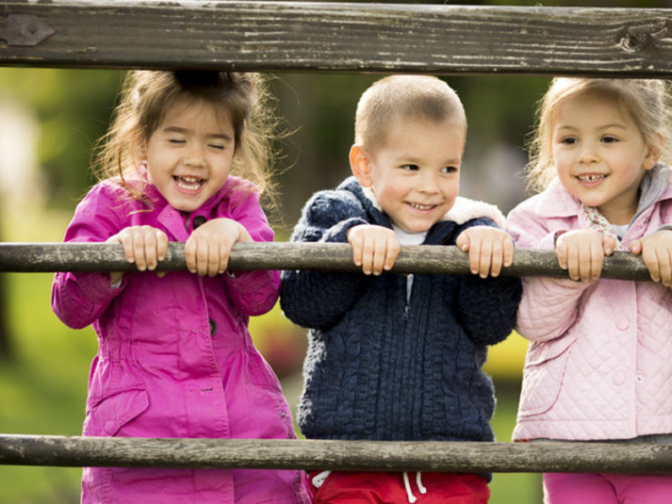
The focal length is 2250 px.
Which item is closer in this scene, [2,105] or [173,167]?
[173,167]

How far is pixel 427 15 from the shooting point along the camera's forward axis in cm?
497

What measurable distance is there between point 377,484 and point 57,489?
37.9 feet

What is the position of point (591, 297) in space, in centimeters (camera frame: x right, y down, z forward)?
(64, 11, 563)

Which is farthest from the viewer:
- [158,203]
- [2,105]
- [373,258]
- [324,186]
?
[2,105]

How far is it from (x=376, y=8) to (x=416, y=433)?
3.44 feet

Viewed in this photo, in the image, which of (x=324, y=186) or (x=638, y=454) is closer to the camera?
(x=638, y=454)

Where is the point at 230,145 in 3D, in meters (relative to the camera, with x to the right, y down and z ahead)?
(-0.27, -0.27, 5.73)

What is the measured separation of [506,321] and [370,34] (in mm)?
861

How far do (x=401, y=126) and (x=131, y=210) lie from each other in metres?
0.71

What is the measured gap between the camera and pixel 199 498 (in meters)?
5.39

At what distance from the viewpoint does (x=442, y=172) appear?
18.2 ft

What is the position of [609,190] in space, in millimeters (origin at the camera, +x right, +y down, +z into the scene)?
(697, -156, 5733)

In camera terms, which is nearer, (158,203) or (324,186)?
(158,203)

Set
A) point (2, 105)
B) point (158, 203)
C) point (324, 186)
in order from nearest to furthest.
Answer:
point (158, 203)
point (324, 186)
point (2, 105)

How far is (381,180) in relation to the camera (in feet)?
18.4

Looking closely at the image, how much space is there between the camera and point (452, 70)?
4984 millimetres

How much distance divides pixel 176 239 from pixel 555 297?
3.10ft

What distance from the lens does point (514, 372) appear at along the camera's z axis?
81.0 feet

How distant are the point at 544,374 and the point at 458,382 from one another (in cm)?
30

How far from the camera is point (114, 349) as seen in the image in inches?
220

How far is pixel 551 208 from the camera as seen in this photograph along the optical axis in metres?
5.81

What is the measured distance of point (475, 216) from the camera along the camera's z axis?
18.3ft
